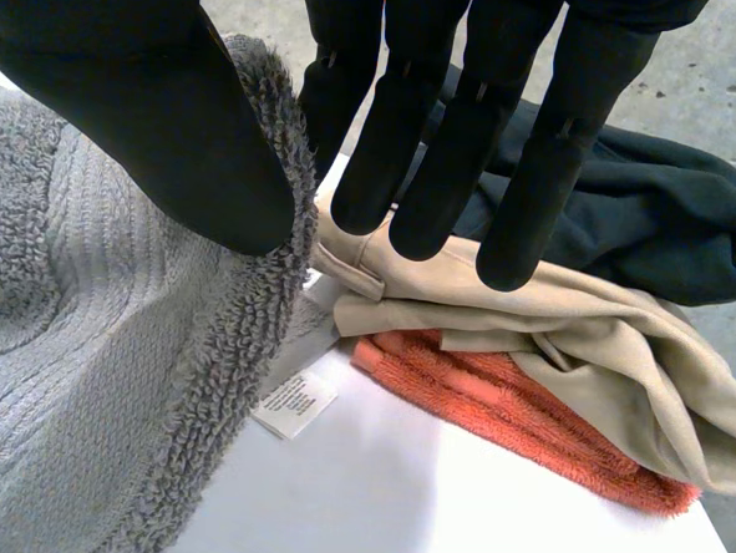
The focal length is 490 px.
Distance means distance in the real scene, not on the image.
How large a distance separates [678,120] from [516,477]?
51.7cm

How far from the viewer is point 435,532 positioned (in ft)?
0.67

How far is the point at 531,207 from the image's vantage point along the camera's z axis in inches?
4.90

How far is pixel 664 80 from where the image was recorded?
56.0cm

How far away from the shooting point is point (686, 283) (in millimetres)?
240

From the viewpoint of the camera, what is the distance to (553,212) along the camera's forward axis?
0.12 m

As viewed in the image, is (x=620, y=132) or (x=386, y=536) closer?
(x=386, y=536)

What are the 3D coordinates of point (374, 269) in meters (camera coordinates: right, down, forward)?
(0.003, -0.003, 0.241)

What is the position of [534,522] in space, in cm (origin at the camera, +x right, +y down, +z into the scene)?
(7.7, 11.4, 22.8)

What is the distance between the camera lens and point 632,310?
0.686 feet

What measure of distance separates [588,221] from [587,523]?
0.15m

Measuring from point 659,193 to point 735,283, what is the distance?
0.169 ft

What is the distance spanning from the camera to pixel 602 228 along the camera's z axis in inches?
9.55

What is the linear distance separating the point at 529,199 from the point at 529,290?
107mm

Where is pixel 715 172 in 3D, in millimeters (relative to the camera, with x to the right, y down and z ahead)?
(170, -51, 242)

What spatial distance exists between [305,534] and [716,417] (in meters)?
0.17

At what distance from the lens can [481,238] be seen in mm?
256

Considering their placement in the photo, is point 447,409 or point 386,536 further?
point 447,409

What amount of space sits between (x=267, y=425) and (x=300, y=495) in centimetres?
3.7

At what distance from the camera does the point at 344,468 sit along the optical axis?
0.696ft
